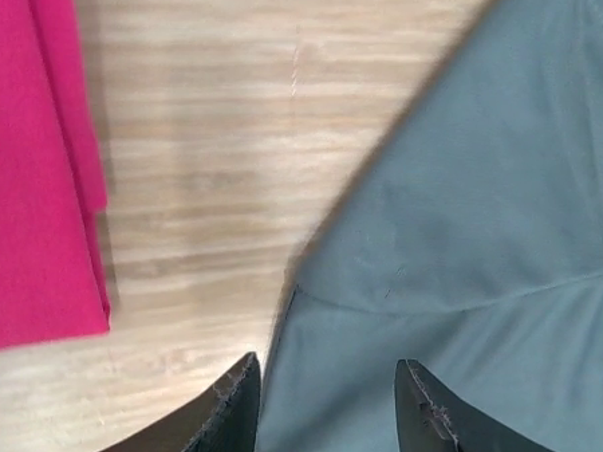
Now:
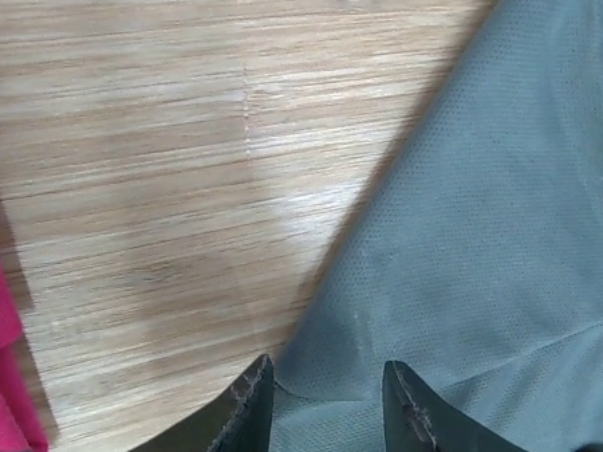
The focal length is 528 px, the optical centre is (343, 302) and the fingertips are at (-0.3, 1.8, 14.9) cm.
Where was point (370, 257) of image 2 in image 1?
[382, 193]
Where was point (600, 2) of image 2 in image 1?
[585, 4]
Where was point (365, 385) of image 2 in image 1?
[371, 300]
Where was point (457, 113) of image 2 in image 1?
[462, 83]
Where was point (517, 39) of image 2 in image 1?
[514, 28]
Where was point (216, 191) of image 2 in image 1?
[266, 120]
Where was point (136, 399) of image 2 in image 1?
[183, 284]
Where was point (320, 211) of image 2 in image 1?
[347, 148]
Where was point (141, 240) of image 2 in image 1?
[204, 152]
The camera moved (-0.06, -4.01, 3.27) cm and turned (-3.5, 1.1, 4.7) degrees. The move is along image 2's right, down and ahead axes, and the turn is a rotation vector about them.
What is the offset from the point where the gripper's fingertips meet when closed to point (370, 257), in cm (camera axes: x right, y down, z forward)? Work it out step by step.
In image 1: (382, 193)
Lens distortion: small
With the camera's turn undone = (382, 193) rotated by (3.5, -1.1, -4.7) degrees = (362, 157)
Shift in y = 157 - 257 = -100 px
Pixels from centre = 157 - 302 = -145 px
Depth = (focal length * move down - pixels from centre * move ahead) / shift = (528 * (-4.01) - (-145) * 3.27) / (-100) = (-2117.28 - (-474.15)) / (-100) = -1643.13 / (-100) = 16.4 cm
Right of the camera = (x - centre x) * depth / focal length = (370 - 343) * 16.4 / 528 = 0.8 cm
Down from the camera = (y - centre y) * depth / focal length = (257 - 302) * 16.4 / 528 = -1.4 cm
Offset = (right, down, depth) - fingertips = (0.8, -1.4, 16.4) - (-0.3, 1.8, 14.9) = (1.1, -3.2, 1.5) cm
Between the fingers? no
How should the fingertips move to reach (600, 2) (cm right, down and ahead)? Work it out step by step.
In image 1: (585, 4)
Lens distortion: small
With the camera's turn undone = (585, 4) rotated by (3.5, -1.1, -4.7) degrees = (555, -57)
Shift in y = -57 - 2 = -59 px
Pixels from centre = -57 - 302 = -359 px
Depth = (focal length * move down - pixels from centre * move ahead) / shift = (528 * (-4.01) - (-359) * 3.27) / (-59) = (-2117.28 - (-1173.93)) / (-59) = -943.35 / (-59) = 16.0 cm
Right of the camera: about 8.0 cm
Down from the camera: about -9.2 cm
Offset = (right, down, depth) - fingertips = (8.0, -9.2, 16.0) - (-0.3, 1.8, 14.9) = (8.3, -11.0, 1.1) cm
Between the fingers? no
